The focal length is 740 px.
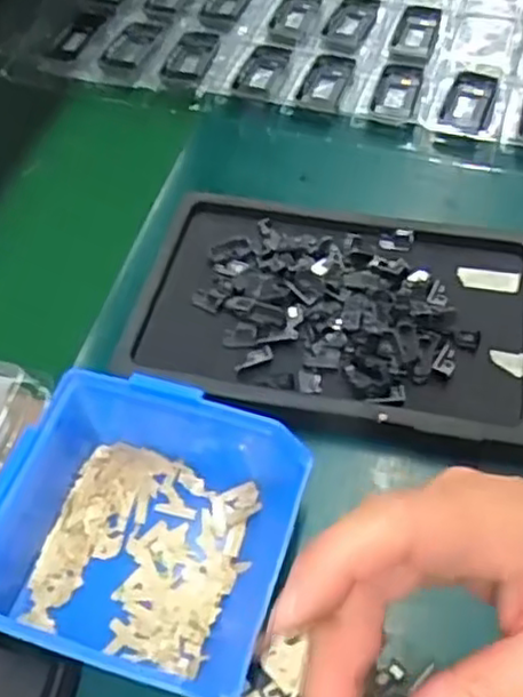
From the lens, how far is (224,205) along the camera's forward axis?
20.34 inches

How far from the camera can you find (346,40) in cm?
64.1

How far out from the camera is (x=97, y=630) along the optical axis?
15.09 inches

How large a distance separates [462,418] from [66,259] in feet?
1.289

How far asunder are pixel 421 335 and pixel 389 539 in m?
0.262

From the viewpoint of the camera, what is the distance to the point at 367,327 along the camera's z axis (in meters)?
0.429

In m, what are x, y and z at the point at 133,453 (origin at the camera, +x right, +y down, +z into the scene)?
(-0.072, 0.058, 0.432)

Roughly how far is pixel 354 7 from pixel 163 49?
18.6 cm

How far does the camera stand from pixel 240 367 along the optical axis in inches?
17.66

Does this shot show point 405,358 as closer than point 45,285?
Yes

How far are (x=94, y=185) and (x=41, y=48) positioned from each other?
0.132 metres

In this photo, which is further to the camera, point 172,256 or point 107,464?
point 172,256

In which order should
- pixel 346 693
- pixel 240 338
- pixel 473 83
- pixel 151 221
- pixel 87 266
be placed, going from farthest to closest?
pixel 87 266 > pixel 473 83 > pixel 151 221 > pixel 240 338 > pixel 346 693

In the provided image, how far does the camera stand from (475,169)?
0.550m

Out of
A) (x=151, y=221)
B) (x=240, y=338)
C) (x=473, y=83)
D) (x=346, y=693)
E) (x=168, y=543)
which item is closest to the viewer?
(x=346, y=693)

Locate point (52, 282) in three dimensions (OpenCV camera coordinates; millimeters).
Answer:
(-186, -59, 668)

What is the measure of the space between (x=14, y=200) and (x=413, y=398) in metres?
0.382

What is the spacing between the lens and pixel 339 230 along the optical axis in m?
0.503

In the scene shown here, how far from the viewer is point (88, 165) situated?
613mm

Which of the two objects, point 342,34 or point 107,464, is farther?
point 342,34

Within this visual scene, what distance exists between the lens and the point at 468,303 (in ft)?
1.525

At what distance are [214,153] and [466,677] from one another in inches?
18.18

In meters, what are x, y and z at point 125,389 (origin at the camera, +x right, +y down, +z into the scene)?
(-0.069, 0.020, 0.389)
